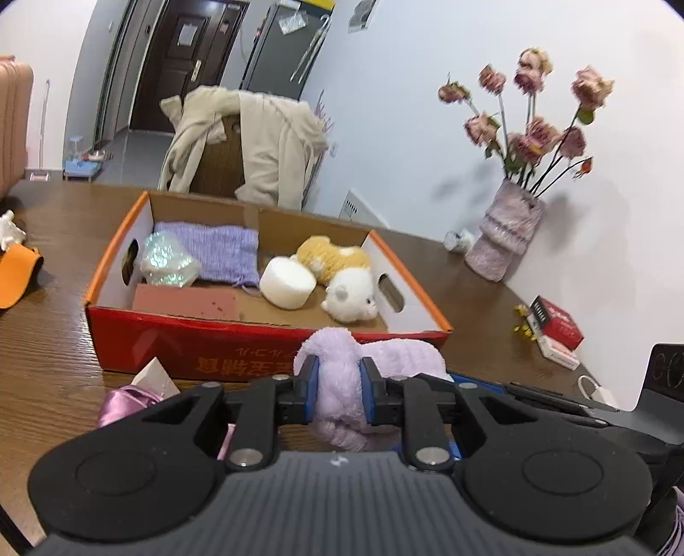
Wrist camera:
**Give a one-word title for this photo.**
Tabletop

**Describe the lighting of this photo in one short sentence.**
The scene is brightly and fairly evenly lit.

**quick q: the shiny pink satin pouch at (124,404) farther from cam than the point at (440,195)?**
no

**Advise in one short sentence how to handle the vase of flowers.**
Hold the vase steady and upright, and avoid knocking the delicate flower heads.

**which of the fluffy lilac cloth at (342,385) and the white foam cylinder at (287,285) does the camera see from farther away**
the white foam cylinder

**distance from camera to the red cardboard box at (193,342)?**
211 mm

